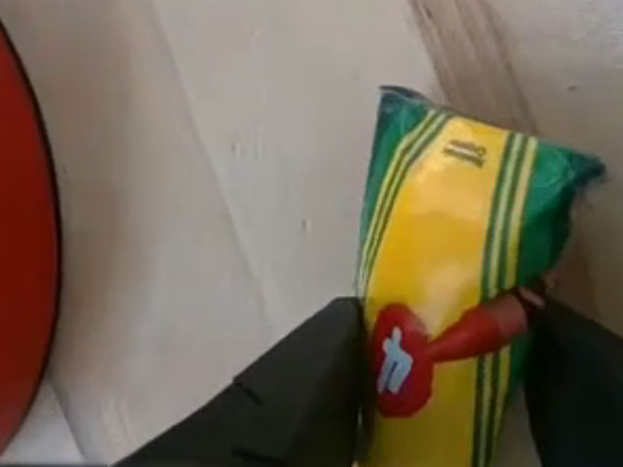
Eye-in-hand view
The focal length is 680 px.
- Looking at this photo, what's the depth of the yellow crayon packet located at [451, 301], in centimeters? Just the number.
= 8.2
- How far apart, point to point, are the yellow crayon packet located at [451, 301] and pixel [207, 148], in centimeters? Just the number.
= 5.8
- Pixel [430, 116]: how much farther than pixel [234, 447], in centimeters? Just the number.
= 2.6
- the camera and pixel [72, 3] more than 5 cm apart?
= yes
- How far from the camera would you say pixel [72, 221] is, in centimeters? Just the number.
= 13.6
- Depth reading at pixel [207, 148], in centimeters? Just the number.
= 12.2
- Need depth of pixel [276, 177] from the camera. In centimeters, please. Just the number.
= 11.8
- More than 20 cm between the camera and pixel [400, 133]?
= no
